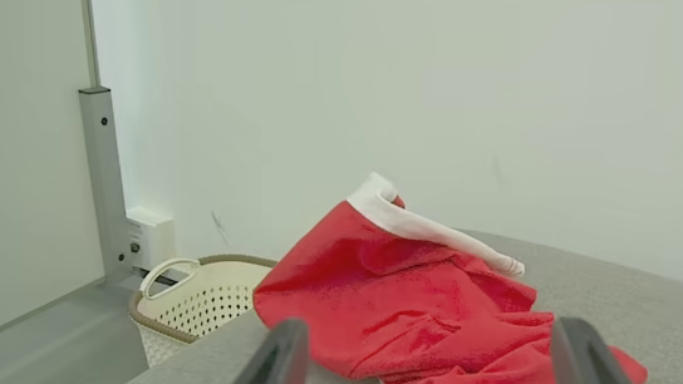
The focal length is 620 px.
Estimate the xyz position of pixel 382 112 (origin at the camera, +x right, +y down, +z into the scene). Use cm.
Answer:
(5.0, -9.5, 76.4)

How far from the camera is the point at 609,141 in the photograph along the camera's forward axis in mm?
630

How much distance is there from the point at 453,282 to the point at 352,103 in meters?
0.455

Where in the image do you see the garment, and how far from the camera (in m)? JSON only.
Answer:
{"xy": [435, 346], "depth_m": 0.288}

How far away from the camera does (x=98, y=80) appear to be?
928 millimetres

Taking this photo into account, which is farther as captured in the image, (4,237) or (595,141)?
(4,237)

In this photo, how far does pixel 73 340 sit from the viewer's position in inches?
37.22

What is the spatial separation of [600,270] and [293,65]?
490mm

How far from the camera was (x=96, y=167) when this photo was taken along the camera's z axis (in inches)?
36.94

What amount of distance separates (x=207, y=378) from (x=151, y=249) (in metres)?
0.691

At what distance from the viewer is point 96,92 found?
913 mm

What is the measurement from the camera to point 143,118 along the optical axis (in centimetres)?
97.1

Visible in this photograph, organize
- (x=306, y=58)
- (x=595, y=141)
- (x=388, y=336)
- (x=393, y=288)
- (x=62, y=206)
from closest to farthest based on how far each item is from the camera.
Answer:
(x=388, y=336) → (x=393, y=288) → (x=595, y=141) → (x=306, y=58) → (x=62, y=206)

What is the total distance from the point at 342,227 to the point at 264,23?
21.10 inches

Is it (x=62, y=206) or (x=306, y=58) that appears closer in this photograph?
(x=306, y=58)

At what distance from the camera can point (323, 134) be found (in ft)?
2.671

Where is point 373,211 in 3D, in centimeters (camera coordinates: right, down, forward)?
(1.7, 1.1, 34.3)

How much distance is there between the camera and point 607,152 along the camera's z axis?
0.634m
